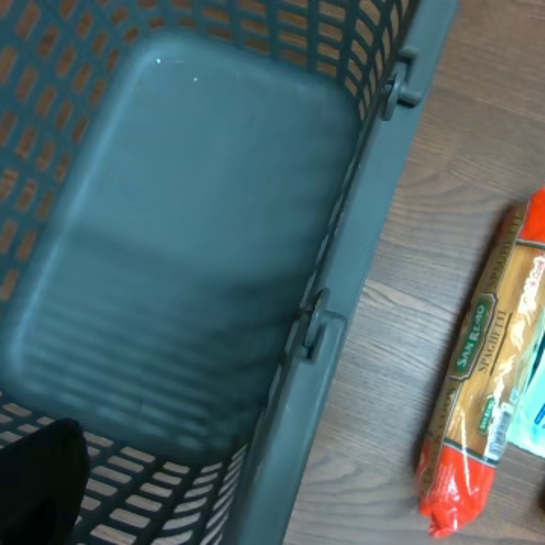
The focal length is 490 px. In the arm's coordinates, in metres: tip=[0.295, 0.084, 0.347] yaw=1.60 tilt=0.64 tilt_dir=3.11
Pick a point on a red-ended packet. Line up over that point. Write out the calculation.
Red-ended packet: at (506, 318)
Spot straight below the gripper: (323, 409)
Offset right in the picture ≈ 0.157 m
Offset up in the picture ≈ 0.055 m
Picture right, in the arm's axes = (cos(yaw), sin(yaw)) = (cos(1.60), sin(1.60)) = (-0.029, 1.000)
Picture up, in the arm's axes = (-sin(yaw), cos(yaw)) = (-1.000, -0.029)
Move = offset right × picture right + offset up × picture up = 0.157 × (-0.029, 1.000) + 0.055 × (-1.000, -0.029) = (-0.060, 0.155) m
New position = tip + move = (0.295, 0.084) + (-0.060, 0.155) = (0.235, 0.239) m
Length of the move = √((-0.060)² + 0.155²) = 0.166 m
Lined up to begin with (within 0.02 m)? 0.166 ≥ 0.02, so no
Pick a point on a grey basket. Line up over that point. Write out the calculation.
Grey basket: at (129, 156)
Spot straight below the gripper: (323, 409)
Offset right in the picture ≈ -0.173 m
Offset up in the picture ≈ 0.198 m
Picture right, in the arm's axes = (cos(yaw), sin(yaw)) = (cos(1.60), sin(1.60)) = (-0.029, 1.000)
Picture up, in the arm's axes = (-sin(yaw), cos(yaw)) = (-1.000, -0.029)
Move = offset right × picture right + offset up × picture up = -0.173 × (-0.029, 1.000) + 0.198 × (-1.000, -0.029) = (-0.193, -0.179) m
New position = tip + move = (0.295, 0.084) + (-0.193, -0.179) = (0.102, -0.095) m
Length of the move = √((-0.193)² + (-0.179)²) = 0.263 m
Lined up to begin with (within 0.02 m)? 0.263 ≥ 0.02, so no
